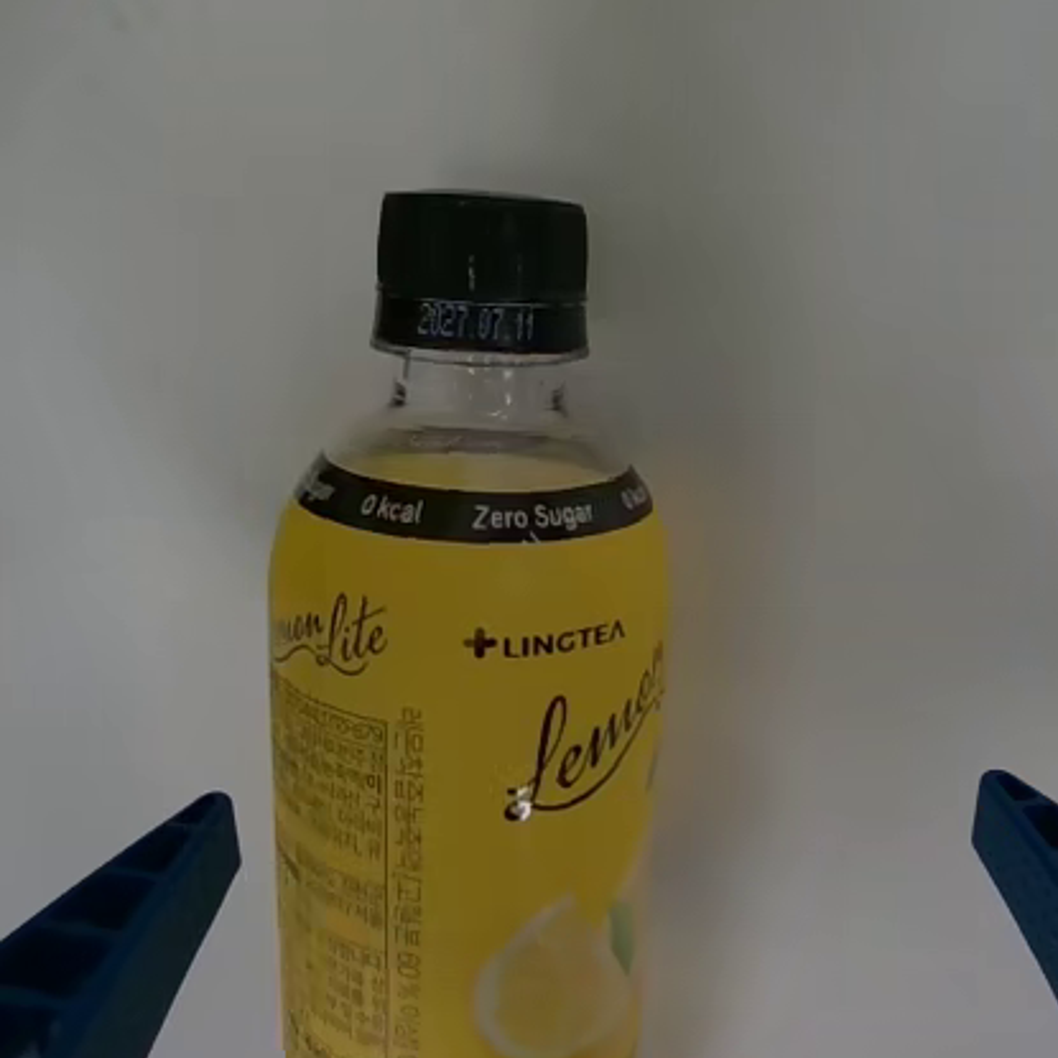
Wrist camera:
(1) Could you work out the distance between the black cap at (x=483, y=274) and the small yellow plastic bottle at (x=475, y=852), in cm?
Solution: 8.1 centimeters.
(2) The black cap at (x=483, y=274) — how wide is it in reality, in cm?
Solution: 3.0 centimeters.
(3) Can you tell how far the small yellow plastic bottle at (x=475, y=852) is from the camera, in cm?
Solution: 14.0 centimeters.
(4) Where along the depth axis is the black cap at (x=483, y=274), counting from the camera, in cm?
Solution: 13.7 centimeters.
